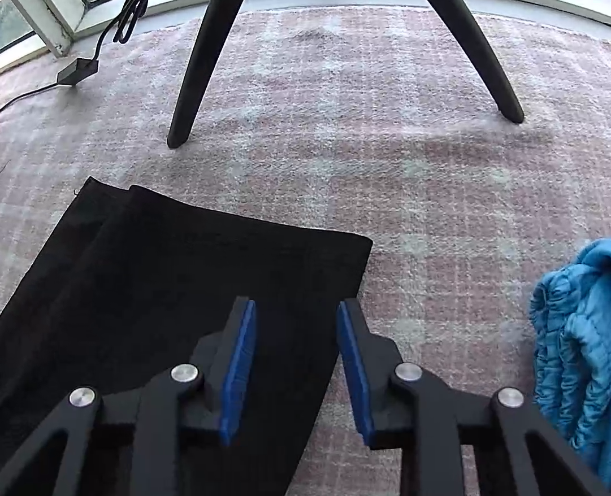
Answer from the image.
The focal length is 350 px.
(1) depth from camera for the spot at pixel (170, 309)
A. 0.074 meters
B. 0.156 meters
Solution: B
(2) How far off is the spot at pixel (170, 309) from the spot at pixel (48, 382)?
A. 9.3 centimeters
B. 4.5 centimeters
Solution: A
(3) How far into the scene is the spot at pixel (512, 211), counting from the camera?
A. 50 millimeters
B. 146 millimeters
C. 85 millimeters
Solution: B
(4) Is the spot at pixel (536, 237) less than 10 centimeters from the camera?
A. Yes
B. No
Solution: B
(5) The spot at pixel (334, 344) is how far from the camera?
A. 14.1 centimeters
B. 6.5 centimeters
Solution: A
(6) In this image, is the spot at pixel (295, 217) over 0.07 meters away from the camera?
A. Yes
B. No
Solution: A
